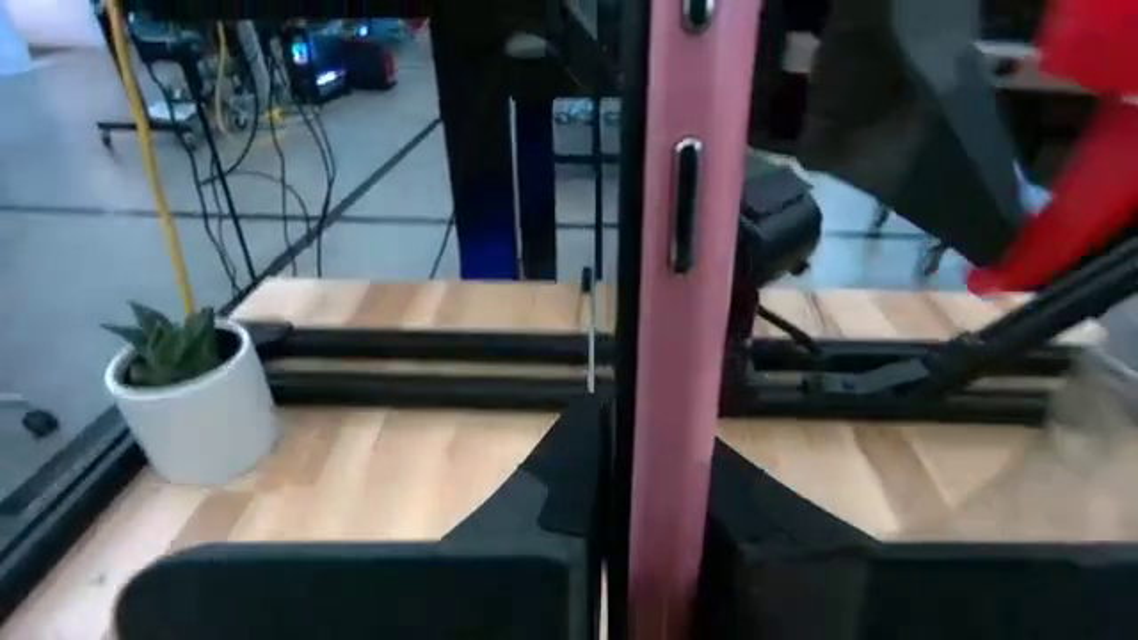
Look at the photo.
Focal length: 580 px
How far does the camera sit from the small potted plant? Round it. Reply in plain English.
The photo places the small potted plant at a depth of 32 cm.
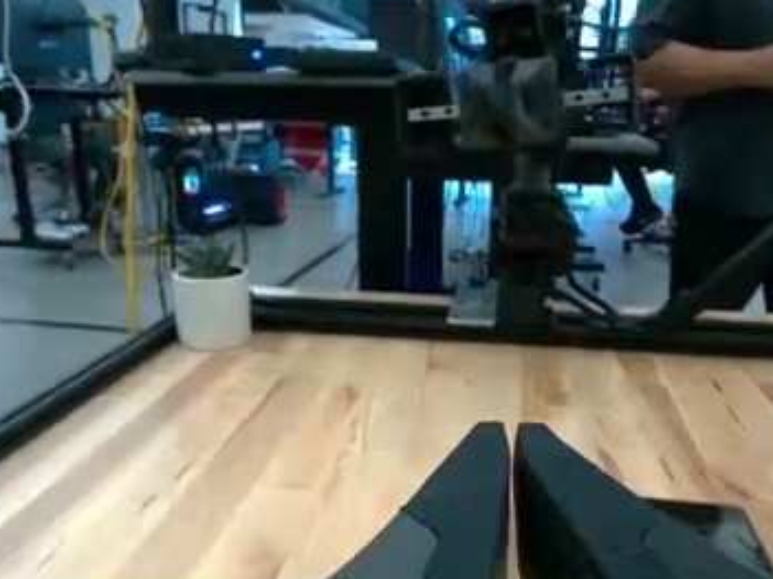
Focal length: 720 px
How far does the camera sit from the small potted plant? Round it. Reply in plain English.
The photo places the small potted plant at a depth of 71 cm.
